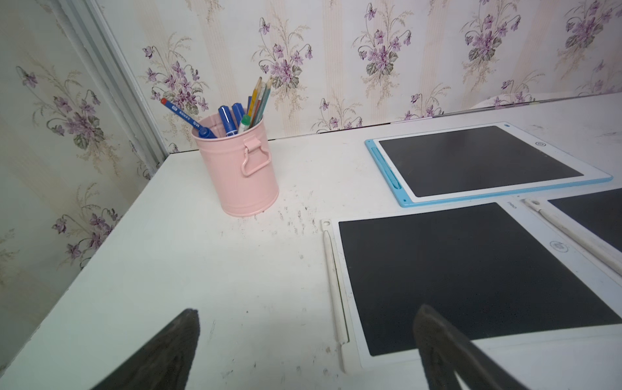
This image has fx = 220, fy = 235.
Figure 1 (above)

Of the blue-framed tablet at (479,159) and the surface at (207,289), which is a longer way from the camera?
the blue-framed tablet at (479,159)
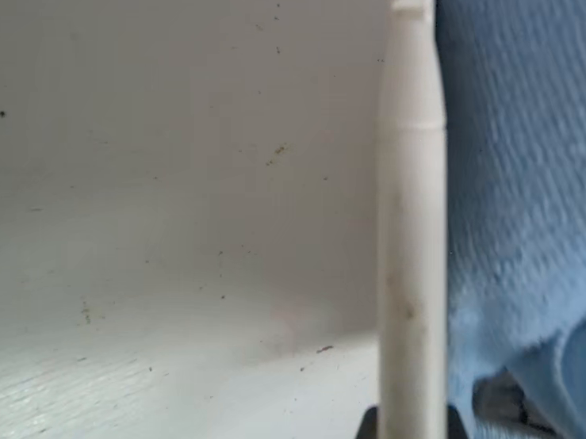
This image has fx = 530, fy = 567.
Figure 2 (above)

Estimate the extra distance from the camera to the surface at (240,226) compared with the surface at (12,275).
roughly 42 millimetres
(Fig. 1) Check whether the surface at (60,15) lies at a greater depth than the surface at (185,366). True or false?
true
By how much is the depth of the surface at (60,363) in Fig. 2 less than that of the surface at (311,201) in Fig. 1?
140 millimetres
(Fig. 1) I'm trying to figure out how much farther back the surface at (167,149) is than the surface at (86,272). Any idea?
roughly 238 millimetres
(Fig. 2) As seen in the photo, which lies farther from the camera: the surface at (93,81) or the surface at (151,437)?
the surface at (151,437)
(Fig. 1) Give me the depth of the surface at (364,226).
roughly 278 millimetres
